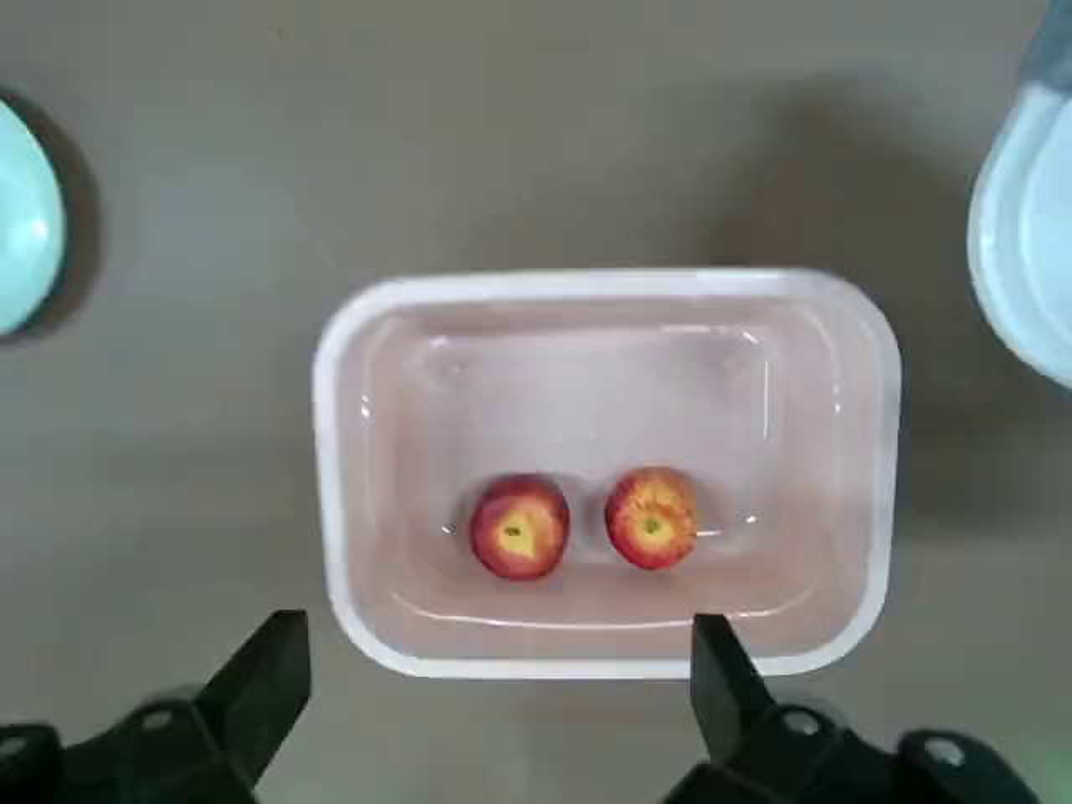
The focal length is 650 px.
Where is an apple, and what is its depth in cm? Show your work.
Pixel: (520, 526)
Edge pixels: (519, 476), (519, 580)
Span in the image = 580 - 476 = 104 px
Physical span: about 7.3 cm
Distance from the camera = focal length * physical span / span in the image = 650 * 7.3 / 104 = 45.6 cm
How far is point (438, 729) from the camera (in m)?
0.55
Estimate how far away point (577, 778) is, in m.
0.56
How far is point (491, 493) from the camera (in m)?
0.47
